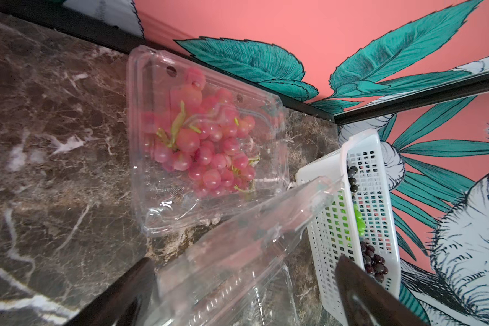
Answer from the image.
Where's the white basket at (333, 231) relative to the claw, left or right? right
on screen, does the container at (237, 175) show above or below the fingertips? above
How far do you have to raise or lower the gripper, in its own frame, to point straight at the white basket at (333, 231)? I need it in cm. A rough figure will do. down: 15 cm
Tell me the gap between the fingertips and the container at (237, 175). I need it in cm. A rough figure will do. 13 cm
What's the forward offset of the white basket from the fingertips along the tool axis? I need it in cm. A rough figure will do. 17 cm
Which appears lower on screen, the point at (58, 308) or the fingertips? the point at (58, 308)
